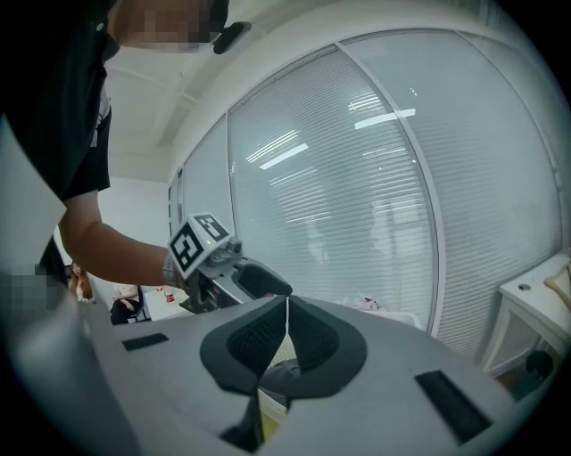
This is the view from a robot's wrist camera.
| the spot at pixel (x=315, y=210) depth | 25.8 inches. |
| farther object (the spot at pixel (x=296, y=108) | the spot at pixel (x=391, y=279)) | The spot at pixel (x=296, y=108). |
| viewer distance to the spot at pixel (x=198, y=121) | 53.5 inches. |
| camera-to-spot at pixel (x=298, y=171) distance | 27.1 inches. |
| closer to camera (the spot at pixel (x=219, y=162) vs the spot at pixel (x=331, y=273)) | The spot at pixel (x=331, y=273). |
